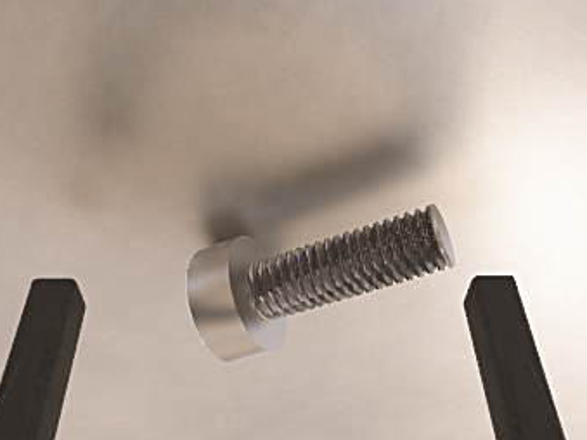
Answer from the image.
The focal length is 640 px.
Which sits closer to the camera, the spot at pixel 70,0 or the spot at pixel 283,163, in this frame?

spot at pixel 70,0

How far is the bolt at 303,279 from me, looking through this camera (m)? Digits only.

0.151

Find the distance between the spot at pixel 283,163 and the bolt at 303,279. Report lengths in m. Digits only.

0.028

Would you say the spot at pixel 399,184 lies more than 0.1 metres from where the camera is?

Yes.

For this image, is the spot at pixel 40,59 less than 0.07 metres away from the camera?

No.

